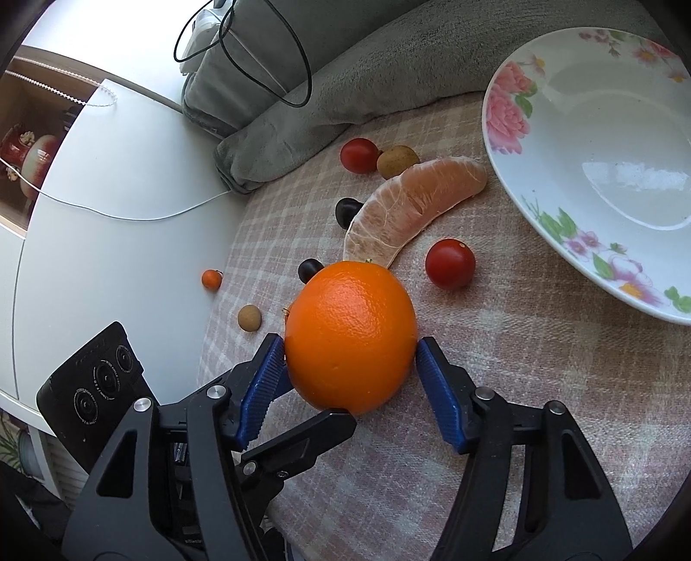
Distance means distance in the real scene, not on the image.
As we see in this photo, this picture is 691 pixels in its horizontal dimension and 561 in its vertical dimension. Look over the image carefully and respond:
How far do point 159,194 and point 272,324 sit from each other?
318 millimetres

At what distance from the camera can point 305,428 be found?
3.68 inches

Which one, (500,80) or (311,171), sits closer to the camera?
(500,80)

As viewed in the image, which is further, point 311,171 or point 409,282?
point 311,171

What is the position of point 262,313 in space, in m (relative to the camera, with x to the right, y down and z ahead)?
(-0.087, 0.042, 0.260)

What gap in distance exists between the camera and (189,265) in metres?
0.40

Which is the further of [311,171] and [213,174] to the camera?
[213,174]

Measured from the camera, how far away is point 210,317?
0.38m

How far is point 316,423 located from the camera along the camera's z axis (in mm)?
94

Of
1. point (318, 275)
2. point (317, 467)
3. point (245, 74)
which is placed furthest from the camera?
point (245, 74)

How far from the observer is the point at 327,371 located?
0.10m

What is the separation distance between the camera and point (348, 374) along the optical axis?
99 millimetres

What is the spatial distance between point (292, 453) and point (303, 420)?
0.09 metres

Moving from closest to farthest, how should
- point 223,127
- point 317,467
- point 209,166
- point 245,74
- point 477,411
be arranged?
point 477,411
point 317,467
point 245,74
point 223,127
point 209,166

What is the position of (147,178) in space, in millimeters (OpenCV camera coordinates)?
(-331, -156, 327)

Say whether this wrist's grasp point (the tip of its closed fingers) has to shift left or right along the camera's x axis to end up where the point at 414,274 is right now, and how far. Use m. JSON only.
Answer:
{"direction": "right", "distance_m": 0.038}

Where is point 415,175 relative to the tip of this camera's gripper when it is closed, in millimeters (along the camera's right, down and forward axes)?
(38, -92, 13)

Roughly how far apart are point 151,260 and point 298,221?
0.28 meters

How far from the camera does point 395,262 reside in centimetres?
16.3

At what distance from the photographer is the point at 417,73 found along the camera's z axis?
0.498 feet

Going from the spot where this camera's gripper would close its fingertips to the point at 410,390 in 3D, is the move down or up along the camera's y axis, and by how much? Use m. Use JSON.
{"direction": "down", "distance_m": 0.025}

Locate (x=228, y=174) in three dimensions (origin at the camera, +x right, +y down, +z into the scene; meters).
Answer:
(-0.195, -0.160, 0.384)

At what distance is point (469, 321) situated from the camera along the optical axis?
0.12m

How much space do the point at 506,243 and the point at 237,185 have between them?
402 mm

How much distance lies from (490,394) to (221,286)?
40.4 centimetres

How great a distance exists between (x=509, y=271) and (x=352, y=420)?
0.10m

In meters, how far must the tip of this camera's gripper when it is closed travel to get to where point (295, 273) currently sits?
0.13
